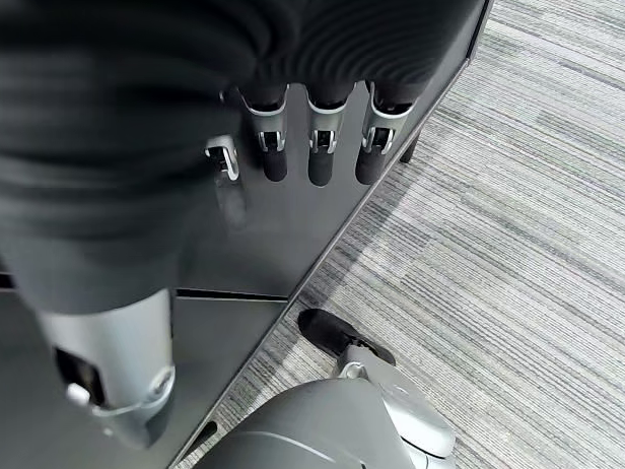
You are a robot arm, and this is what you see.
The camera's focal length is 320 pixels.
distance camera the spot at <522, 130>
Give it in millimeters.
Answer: 636 millimeters
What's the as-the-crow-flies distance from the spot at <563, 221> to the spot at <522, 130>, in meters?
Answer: 0.186 meters
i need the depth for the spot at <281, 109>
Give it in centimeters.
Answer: 13.4 centimeters
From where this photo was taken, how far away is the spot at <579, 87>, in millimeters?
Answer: 637 millimeters
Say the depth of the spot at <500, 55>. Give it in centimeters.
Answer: 68.8 centimeters
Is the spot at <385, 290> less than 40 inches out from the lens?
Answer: Yes
